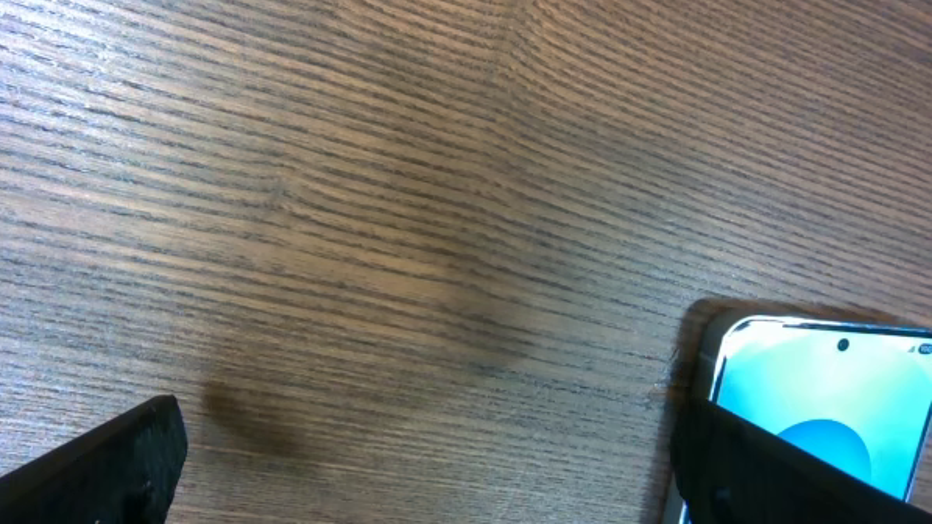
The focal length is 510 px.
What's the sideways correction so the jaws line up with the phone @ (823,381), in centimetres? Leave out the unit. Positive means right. 10.1
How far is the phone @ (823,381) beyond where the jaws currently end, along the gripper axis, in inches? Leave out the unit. 1.2
